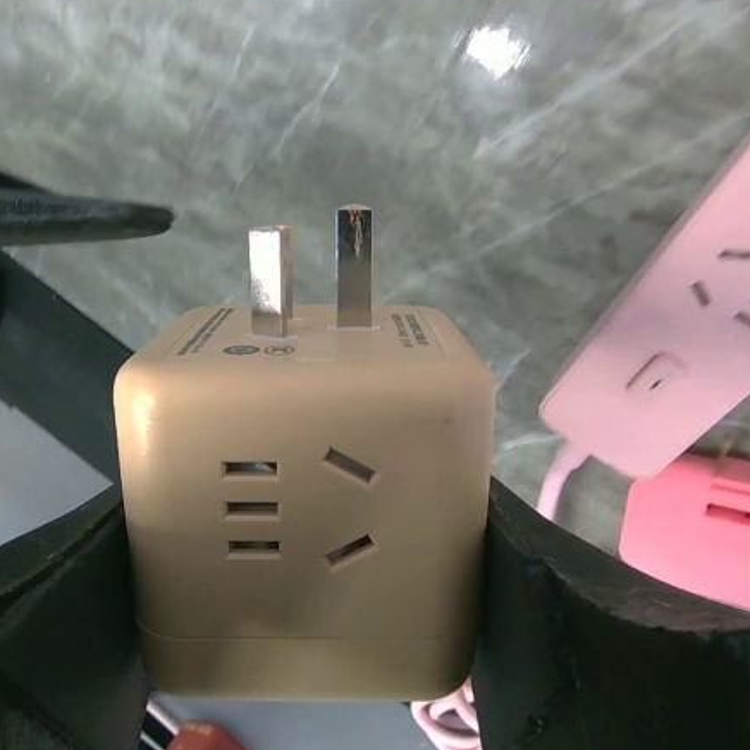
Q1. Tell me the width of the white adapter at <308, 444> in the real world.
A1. 2.2 inches

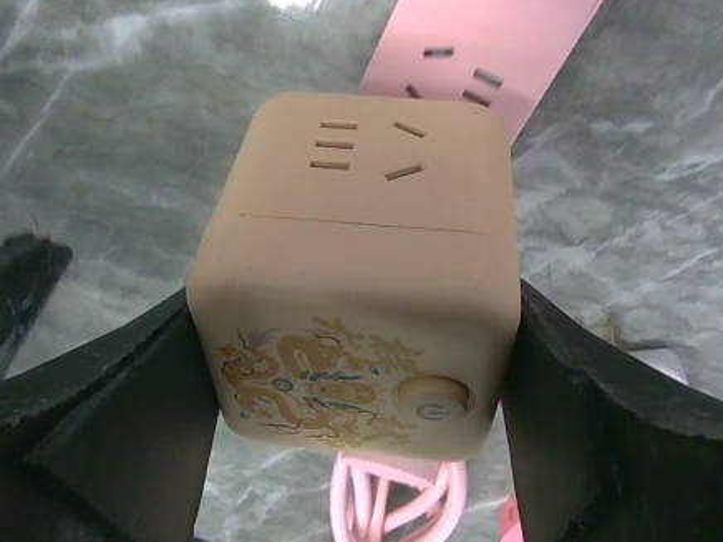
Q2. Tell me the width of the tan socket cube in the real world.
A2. 2.1 inches

